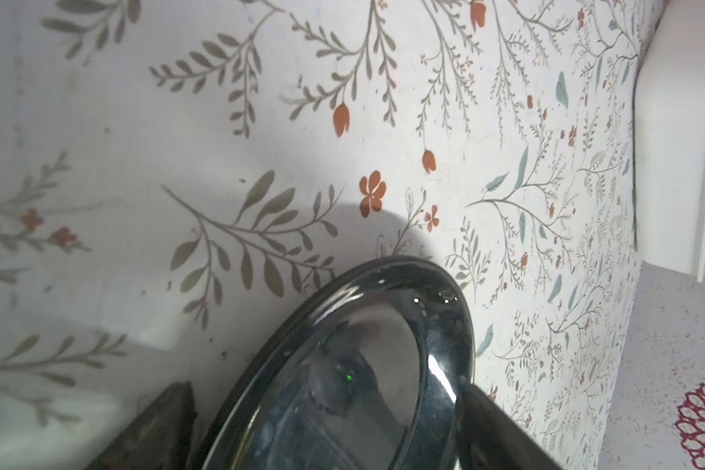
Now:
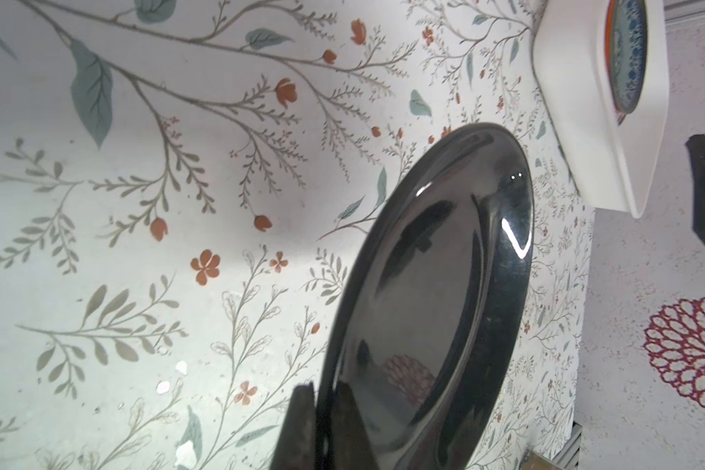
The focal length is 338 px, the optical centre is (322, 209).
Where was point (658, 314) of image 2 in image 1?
[695, 392]
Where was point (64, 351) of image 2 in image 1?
[208, 251]
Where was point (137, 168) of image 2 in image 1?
[339, 25]
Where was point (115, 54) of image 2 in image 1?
out of view
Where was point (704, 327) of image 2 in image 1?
out of view
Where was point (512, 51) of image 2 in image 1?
[624, 72]
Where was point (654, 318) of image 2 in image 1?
[690, 396]
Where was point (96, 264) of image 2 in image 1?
[271, 137]
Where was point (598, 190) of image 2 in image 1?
[663, 245]
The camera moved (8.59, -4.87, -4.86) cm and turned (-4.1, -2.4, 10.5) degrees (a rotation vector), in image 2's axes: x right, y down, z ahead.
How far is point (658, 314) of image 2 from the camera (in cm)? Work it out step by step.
Same point in image 1: (695, 392)
Lens distortion: small, but non-square pixels can throw off triangulation
Depth: about 59.2 cm
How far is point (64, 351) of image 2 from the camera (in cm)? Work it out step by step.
Same point in image 1: (208, 251)
Lens distortion: small, but non-square pixels can throw off triangulation
Depth: about 14.7 cm
